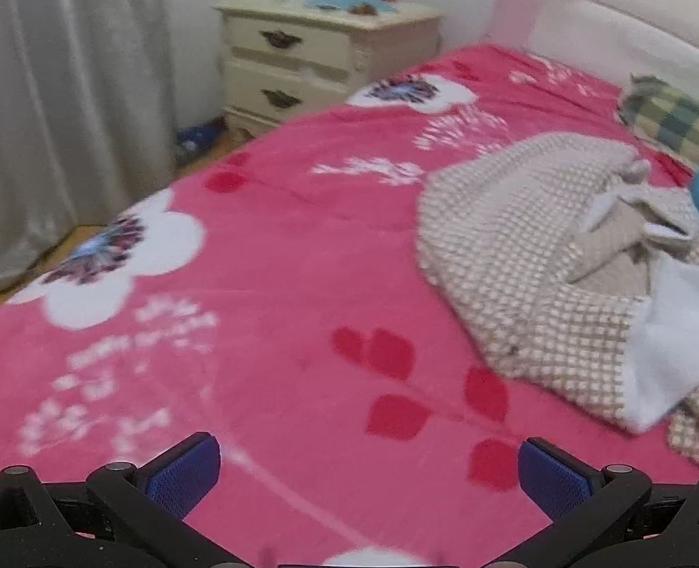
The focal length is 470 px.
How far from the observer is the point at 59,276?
476mm

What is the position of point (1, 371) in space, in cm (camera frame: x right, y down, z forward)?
(-36.0, 7.7, 38.0)

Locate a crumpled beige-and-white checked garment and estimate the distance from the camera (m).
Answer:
(542,269), 0.430 m

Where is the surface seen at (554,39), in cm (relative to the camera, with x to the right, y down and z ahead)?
(48.9, -61.7, 96.3)

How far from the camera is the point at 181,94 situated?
1371mm

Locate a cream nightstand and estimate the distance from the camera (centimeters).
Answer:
(305, 57), 110.9 centimeters

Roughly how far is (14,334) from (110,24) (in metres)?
0.959

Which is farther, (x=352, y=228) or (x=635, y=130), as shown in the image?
(x=635, y=130)

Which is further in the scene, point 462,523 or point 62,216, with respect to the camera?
point 62,216

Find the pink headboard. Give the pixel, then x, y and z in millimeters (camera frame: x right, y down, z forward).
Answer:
(679, 1), at (727, -674, 720)

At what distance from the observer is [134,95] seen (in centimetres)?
113.2

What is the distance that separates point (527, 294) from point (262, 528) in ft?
0.995

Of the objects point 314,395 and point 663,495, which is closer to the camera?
point 663,495

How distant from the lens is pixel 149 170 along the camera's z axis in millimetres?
1283

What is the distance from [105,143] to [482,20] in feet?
3.515

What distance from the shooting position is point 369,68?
1059 millimetres

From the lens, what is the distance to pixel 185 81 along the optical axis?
1346mm

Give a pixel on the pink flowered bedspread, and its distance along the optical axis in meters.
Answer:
(255,269), 0.465 meters

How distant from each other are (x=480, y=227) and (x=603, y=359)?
0.612 feet

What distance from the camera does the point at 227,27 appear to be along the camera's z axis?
116.8cm

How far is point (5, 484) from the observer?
7.5cm
